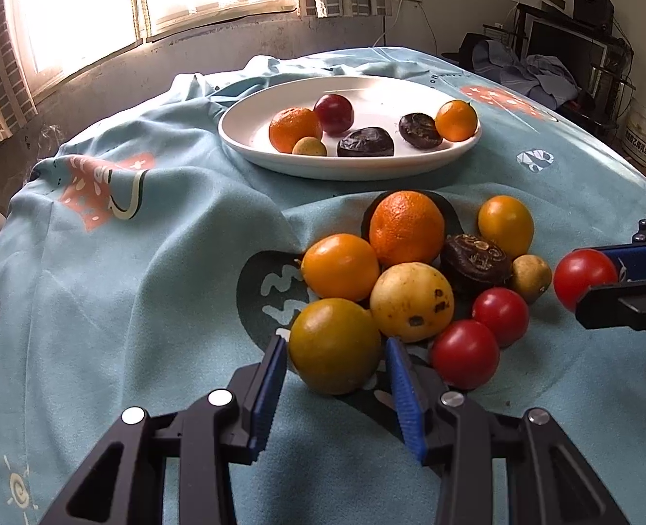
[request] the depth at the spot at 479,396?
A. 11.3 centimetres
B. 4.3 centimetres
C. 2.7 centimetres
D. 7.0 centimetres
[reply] A.
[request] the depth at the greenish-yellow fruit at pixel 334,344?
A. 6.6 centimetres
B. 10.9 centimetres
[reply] B.
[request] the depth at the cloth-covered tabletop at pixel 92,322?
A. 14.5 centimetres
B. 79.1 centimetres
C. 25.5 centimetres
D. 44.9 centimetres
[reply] A.
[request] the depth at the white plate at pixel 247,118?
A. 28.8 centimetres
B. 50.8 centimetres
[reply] A.
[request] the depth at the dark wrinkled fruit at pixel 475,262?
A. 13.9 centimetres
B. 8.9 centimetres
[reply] A.
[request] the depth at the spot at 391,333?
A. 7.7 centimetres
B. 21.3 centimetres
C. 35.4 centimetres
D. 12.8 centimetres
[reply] D.
